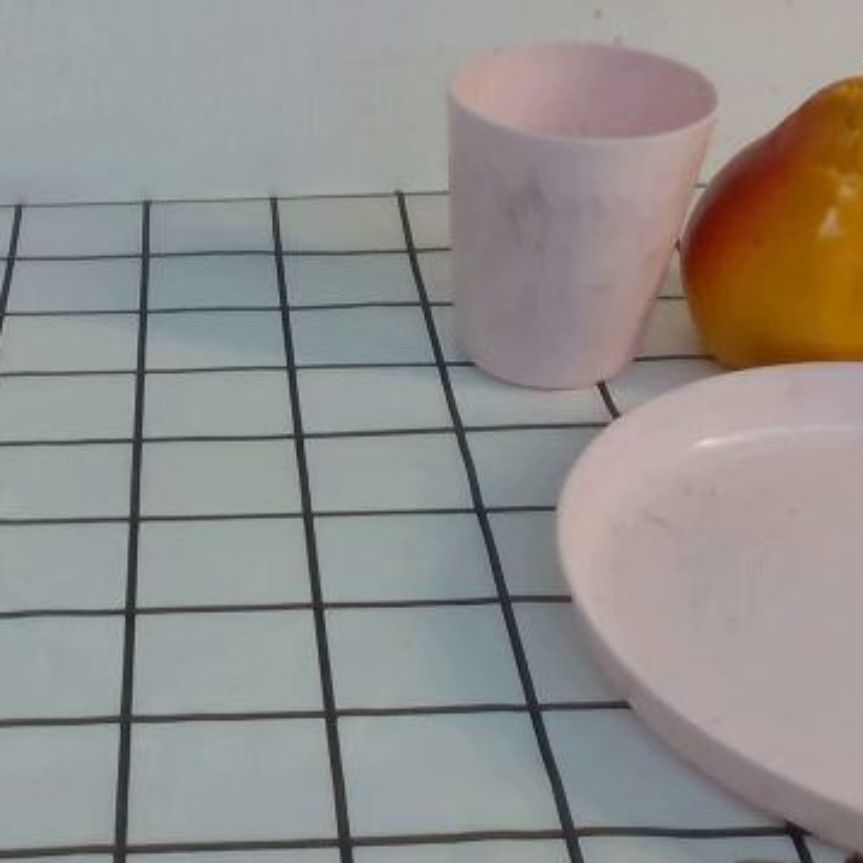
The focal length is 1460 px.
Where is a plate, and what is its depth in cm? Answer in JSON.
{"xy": [796, 543], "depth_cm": 39.1}
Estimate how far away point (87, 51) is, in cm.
52.4
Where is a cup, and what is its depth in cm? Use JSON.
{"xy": [613, 182], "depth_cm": 41.2}
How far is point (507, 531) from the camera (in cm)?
40.0
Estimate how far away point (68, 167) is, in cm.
55.2
